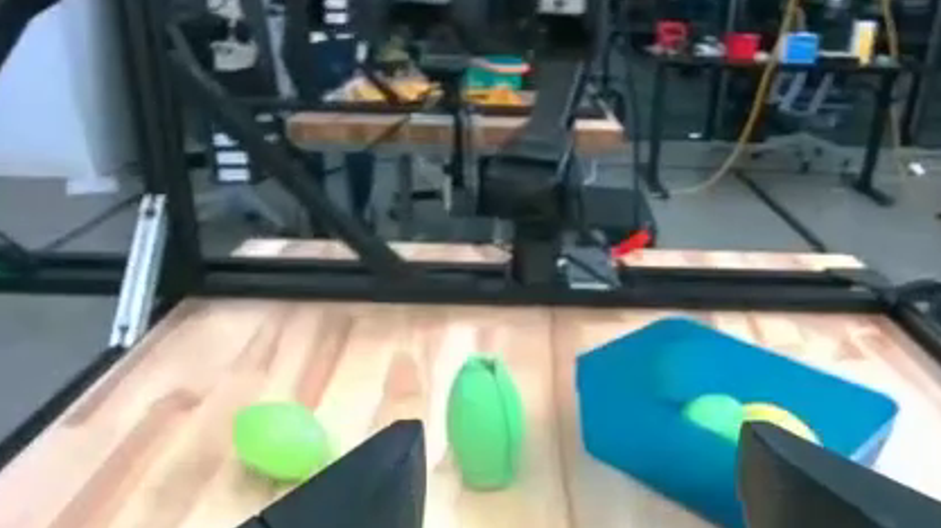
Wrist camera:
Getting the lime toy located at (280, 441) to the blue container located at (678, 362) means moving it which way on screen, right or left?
Right.
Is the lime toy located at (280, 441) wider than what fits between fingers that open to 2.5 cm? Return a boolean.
True
